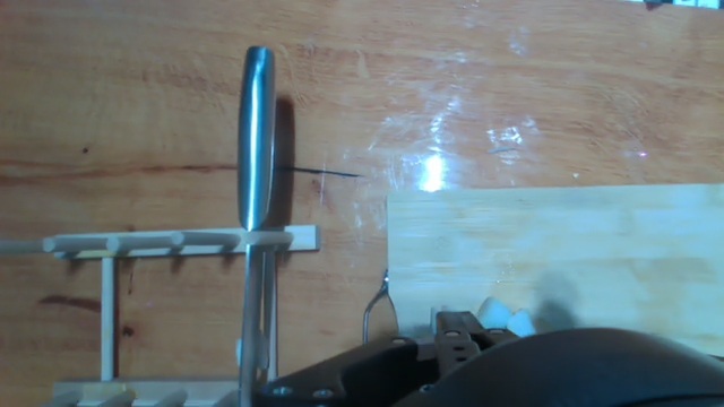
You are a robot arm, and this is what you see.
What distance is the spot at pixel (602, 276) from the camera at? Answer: 37.7cm
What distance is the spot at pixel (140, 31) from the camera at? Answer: 44.2cm
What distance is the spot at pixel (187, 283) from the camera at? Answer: 42.0cm
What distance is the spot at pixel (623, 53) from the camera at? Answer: 40.8cm
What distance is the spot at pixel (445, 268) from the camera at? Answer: 38.7cm
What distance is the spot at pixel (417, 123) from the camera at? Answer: 41.6cm
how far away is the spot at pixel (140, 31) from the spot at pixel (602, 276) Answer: 42.4cm
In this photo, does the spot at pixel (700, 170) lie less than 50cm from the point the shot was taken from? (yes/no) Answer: yes
